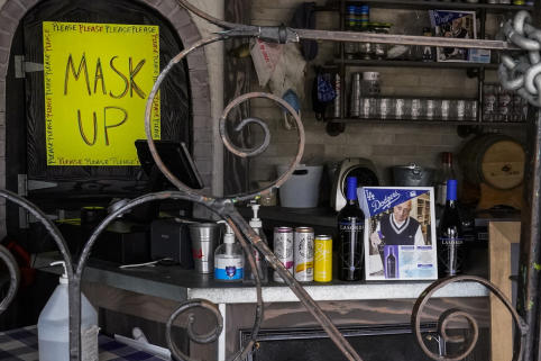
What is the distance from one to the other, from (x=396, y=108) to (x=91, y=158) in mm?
1895

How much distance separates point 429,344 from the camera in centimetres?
241

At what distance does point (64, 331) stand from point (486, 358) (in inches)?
48.5

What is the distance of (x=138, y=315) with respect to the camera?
2687 mm

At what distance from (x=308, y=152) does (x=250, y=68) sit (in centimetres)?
65

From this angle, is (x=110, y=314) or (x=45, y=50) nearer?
(x=110, y=314)

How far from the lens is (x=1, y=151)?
494cm

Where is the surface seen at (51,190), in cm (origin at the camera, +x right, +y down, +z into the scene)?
(-128, 6, 516)

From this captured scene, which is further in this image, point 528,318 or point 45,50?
point 45,50

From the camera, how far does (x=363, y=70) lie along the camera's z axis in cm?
546

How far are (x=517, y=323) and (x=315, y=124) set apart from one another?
4649mm

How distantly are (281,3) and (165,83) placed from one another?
2.92 ft

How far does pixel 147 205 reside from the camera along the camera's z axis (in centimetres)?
309

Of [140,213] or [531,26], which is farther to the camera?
[140,213]

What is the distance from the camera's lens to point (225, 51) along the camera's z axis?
537 cm

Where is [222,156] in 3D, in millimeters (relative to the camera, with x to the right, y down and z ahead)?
(-293, -146, 5391)

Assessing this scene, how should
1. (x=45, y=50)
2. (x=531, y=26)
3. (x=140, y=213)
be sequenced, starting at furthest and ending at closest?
(x=45, y=50)
(x=140, y=213)
(x=531, y=26)

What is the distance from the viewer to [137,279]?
2.66m

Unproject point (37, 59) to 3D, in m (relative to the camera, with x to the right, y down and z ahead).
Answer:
(-1.33, -0.70, 5.13)

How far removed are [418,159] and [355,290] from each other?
3.32 meters

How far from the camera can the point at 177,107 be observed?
5.35 metres

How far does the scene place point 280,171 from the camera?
5389 mm

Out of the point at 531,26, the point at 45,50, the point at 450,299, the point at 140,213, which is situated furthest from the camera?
the point at 45,50
